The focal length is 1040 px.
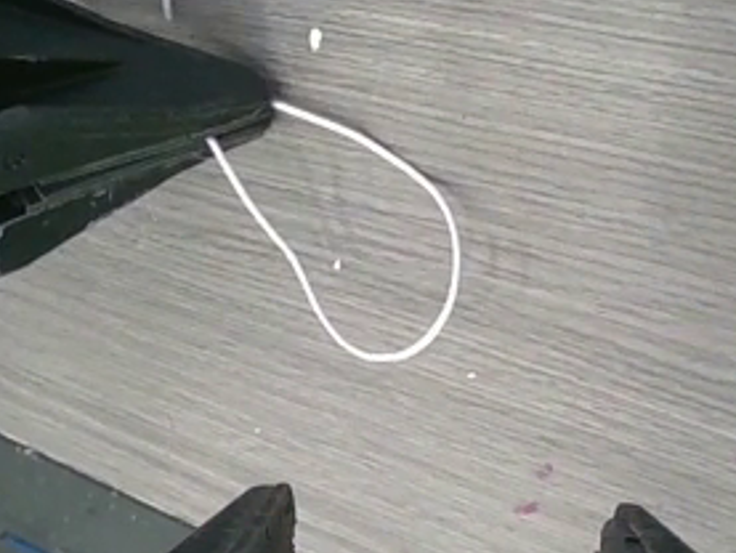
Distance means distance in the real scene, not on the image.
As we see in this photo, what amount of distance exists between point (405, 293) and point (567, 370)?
0.05 m

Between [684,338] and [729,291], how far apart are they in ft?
0.06

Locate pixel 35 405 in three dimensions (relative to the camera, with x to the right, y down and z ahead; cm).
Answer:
(-13.1, 5.2, 42.0)

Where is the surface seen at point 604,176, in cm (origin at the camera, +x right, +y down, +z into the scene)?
(5.5, -2.3, 23.9)

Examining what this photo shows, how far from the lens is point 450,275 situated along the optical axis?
276mm

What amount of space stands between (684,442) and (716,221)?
5.9cm

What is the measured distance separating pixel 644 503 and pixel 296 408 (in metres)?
0.12

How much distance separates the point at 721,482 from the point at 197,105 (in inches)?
6.33

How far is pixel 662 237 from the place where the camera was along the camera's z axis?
9.30 inches

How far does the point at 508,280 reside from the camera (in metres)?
0.27

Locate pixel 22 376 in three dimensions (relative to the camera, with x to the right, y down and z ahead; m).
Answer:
(-0.134, 0.040, 0.417)

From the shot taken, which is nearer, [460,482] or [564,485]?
[564,485]

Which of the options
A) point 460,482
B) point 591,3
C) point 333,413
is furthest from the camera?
point 333,413

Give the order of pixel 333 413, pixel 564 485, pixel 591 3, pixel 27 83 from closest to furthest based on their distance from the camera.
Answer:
pixel 591 3, pixel 27 83, pixel 564 485, pixel 333 413

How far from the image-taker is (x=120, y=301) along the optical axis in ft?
1.19

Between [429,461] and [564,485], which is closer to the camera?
[564,485]

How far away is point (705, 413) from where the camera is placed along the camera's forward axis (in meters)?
0.25

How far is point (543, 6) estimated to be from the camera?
234 mm

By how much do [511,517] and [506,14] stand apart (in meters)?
0.14

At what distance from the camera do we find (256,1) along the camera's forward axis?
0.918ft

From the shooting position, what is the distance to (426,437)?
304 millimetres

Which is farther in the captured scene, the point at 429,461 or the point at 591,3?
the point at 429,461

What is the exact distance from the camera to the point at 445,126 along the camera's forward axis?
260 millimetres
